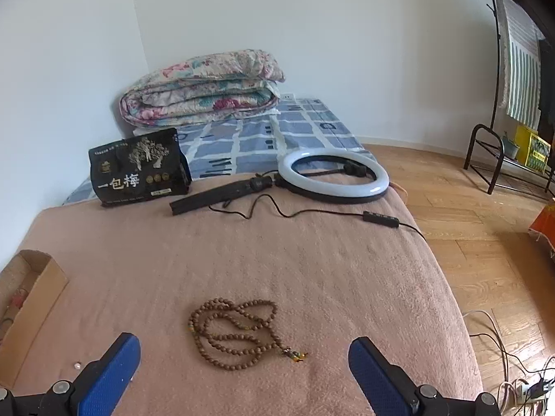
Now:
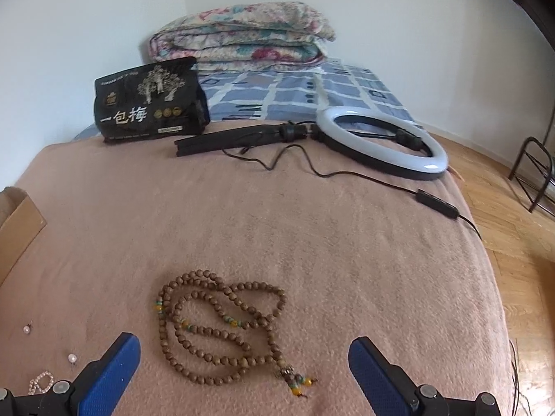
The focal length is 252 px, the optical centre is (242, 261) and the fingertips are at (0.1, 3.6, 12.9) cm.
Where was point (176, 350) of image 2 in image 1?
[210, 353]
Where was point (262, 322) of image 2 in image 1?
[265, 324]
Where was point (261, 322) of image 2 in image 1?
[264, 324]
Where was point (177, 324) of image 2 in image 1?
[209, 336]
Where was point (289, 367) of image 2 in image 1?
[288, 348]
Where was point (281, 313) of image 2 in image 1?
[275, 316]
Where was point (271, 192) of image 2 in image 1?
[253, 236]
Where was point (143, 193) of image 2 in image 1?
[153, 248]
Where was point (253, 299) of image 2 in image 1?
[256, 311]
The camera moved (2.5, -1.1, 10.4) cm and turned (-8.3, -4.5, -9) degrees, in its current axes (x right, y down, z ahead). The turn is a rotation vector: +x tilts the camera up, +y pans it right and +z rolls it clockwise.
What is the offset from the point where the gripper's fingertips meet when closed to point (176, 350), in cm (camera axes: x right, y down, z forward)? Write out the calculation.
Match in image 1: (210, 353)
Lens distortion: small
Corrected for the turn = (210, 353) rotated by (8.3, 4.5, 9) degrees = (220, 309)
Shift in x = 220 − 176 = 44 px
Pixels from centre = 220 − 242 = -22 px
Depth = (focal length × move right − pixels from centre × move ahead) ÷ shift = (252 × 2.5 − (-22) × 10.4) ÷ 44 = (630 − (-228.8)) ÷ 44 = 858.8 ÷ 44 = 19.5 cm
Right of the camera ≈ -5.5 cm
Down from the camera ≈ 7.4 cm
From the fingertips = (right, down, depth) − fingertips = (-5.5, 7.4, 19.5) − (0.1, 3.6, 12.9) = (-5.6, 3.8, 6.6) cm
Is that point where the fingertips would close? no
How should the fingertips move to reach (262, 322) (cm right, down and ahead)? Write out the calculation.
Match in image 1: (265, 324)
Lens distortion: small
Corrected for the turn = (265, 324) rotated by (8.3, 4.5, 9) degrees = (277, 291)
Shift in y = 291 − 322 = -31 px
Pixels from centre = 291 − 261 = 30 px
Depth = (focal length × move down − pixels from centre × move ahead) ÷ shift = (252 × (-1.1) − 30 × 10.4) ÷ (-31) = (-277.2 − 312) ÷ (-31) = -589.2 ÷ (-31) = 19.0 cm
Right of the camera = (x − centre x) × depth ÷ focal length = (262 − 242) × 19.0 ÷ 252 = 1.5 cm
Down from the camera = (y − centre y) × depth ÷ focal length = (322 − 261) × 19.0 ÷ 252 = 4.6 cm
From the fingertips = (right, down, depth) − fingertips = (1.5, 4.6, 19.0) − (0.1, 3.6, 12.9) = (1.4, 1.0, 6.1) cm
Is that point where the fingertips would close? no
